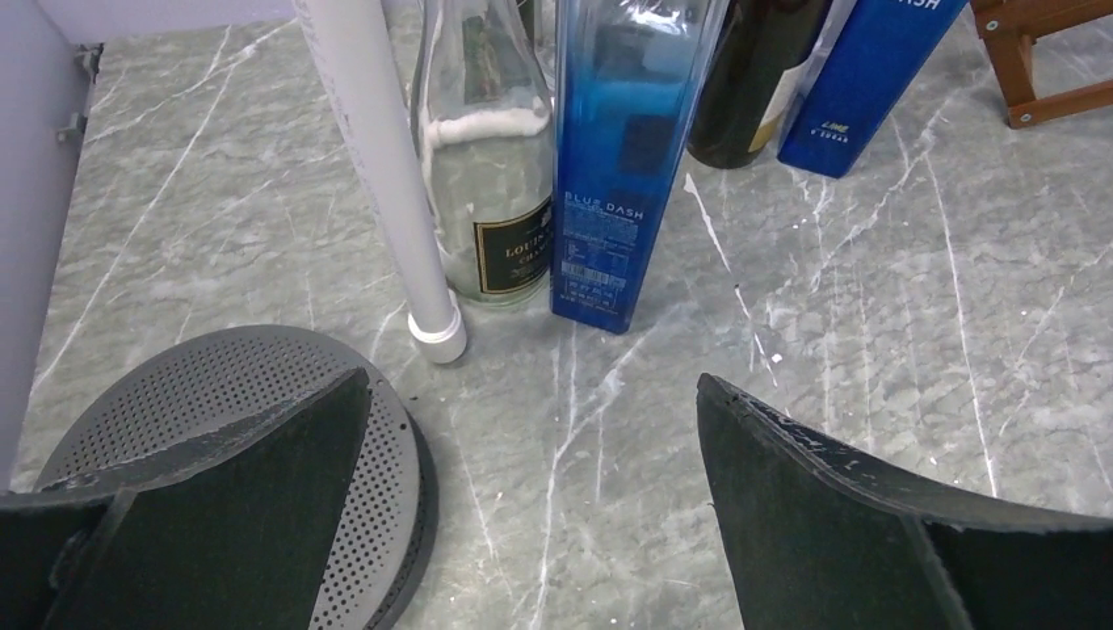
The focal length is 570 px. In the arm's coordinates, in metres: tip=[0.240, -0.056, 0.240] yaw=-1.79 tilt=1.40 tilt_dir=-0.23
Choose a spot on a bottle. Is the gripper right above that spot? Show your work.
Bottle: at (481, 105)
Going straight down, the gripper lands at: (533, 529)
Gap right in the image: about -0.028 m
Gap up in the image: about 0.160 m
Image right, in the arm's axes = (cos(yaw), sin(yaw)) = (cos(-1.79), sin(-1.79)) = (-0.217, -0.976)
Image up, in the arm's axes = (-sin(yaw), cos(yaw)) = (0.976, -0.217)
Move = gap right * image right + gap up * image up = -0.028 * (-0.217, -0.976) + 0.160 * (0.976, -0.217) = (0.162, -0.007) m
Goal = tip + move = (0.240, -0.056) + (0.162, -0.007) = (0.402, -0.063) m
Length of the move = sqrt(0.162^2 + (-0.007)^2) = 0.162 m
Lined up (within 0.02 m)? 0.162 >= 0.02, so no
